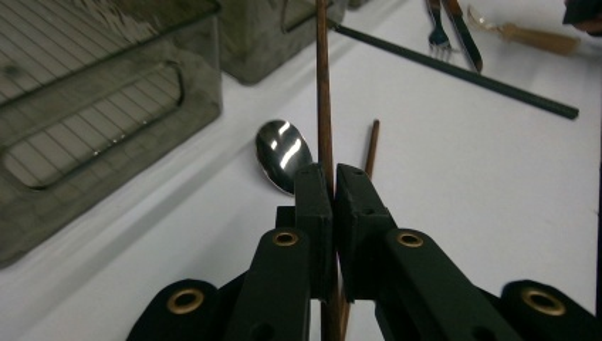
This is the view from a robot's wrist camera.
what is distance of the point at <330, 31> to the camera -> 304 millimetres.
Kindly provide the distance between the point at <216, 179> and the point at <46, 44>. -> 180 millimetres.
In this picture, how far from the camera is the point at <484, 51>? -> 331 millimetres.
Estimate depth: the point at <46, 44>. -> 233 millimetres.
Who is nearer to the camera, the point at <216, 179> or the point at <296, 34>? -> The point at <216, 179>.
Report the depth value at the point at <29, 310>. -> 138 millimetres.
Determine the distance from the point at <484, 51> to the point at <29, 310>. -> 420 millimetres.
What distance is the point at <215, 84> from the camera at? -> 194 millimetres.
